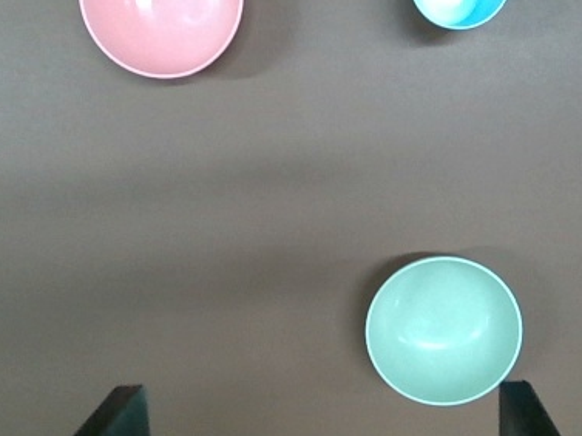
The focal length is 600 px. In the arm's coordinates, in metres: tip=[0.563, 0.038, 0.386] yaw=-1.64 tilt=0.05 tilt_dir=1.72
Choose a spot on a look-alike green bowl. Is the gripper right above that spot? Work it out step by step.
Look-alike green bowl: at (443, 330)
Where the gripper would land: (371, 183)
Offset right in the image ≈ 0.068 m
Offset up in the image ≈ -0.140 m
Image right, in the arm's axes = (cos(yaw), sin(yaw)) = (cos(-1.64), sin(-1.64)) = (-0.069, -0.998)
Image up, in the arm's axes = (-sin(yaw), cos(yaw)) = (0.998, -0.069)
Move = offset right · image right + offset up · image up = 0.068 · (-0.069, -0.998) + (-0.140) · (0.998, -0.069) = (-0.144, -0.058) m
New position = tip + move = (0.563, 0.038) + (-0.144, -0.058) = (0.419, -0.020) m
Distance to move = √((-0.144)² + (-0.058)²) = 0.155 m
Lined up (within 0.02 m)? 0.155 ≥ 0.02, so no
